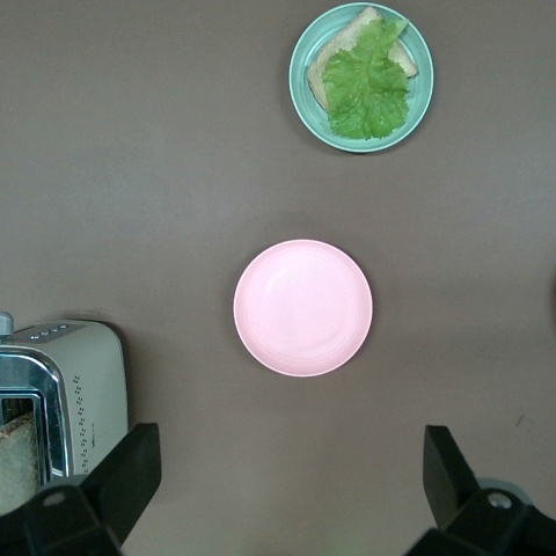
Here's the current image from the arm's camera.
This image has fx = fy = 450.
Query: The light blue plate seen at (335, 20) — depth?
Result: 613 millimeters.
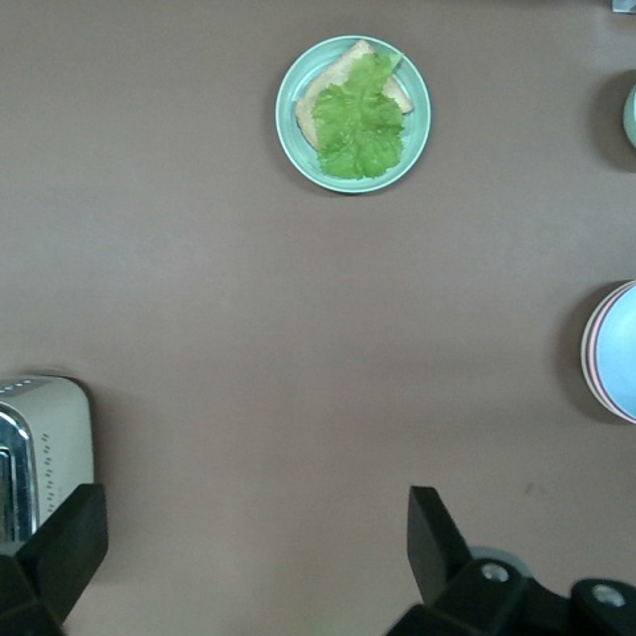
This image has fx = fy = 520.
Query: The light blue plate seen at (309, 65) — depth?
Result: 660 millimeters.
